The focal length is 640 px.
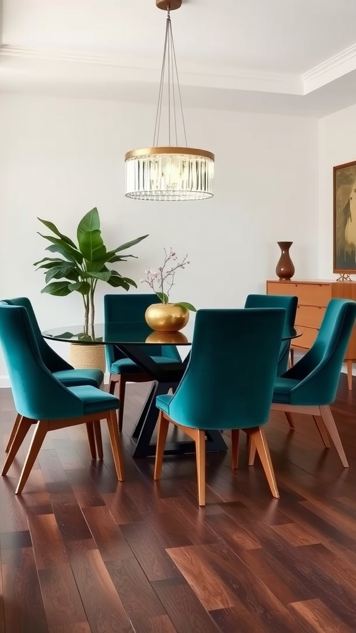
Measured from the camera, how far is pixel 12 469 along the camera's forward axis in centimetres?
356

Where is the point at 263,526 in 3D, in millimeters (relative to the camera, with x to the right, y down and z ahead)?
(373, 913, 2770)

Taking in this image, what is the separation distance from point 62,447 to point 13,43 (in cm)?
325

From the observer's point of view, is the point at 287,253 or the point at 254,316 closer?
the point at 254,316

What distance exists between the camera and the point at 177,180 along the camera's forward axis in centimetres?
396

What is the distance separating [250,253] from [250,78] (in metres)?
1.80

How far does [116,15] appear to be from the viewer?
451cm

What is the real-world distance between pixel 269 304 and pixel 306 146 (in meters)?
2.88

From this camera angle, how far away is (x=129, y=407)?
16.9ft

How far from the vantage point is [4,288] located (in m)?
6.01

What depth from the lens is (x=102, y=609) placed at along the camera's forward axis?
209cm

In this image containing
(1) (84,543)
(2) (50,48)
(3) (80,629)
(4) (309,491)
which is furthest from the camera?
(2) (50,48)

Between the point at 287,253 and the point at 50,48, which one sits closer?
the point at 50,48

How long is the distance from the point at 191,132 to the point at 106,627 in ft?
17.5

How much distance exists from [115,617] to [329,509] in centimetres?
129

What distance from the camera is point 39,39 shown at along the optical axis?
504cm

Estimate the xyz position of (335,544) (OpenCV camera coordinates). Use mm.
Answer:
(644, 928, 2594)

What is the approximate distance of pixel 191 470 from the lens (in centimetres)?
355

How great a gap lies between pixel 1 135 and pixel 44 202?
72cm

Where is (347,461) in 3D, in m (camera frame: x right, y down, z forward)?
(0.96, 0.83, 3.62)

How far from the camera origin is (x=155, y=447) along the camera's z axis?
388 cm

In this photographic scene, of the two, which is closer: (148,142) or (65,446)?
(65,446)

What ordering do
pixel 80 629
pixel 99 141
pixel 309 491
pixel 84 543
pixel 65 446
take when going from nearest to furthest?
pixel 80 629
pixel 84 543
pixel 309 491
pixel 65 446
pixel 99 141
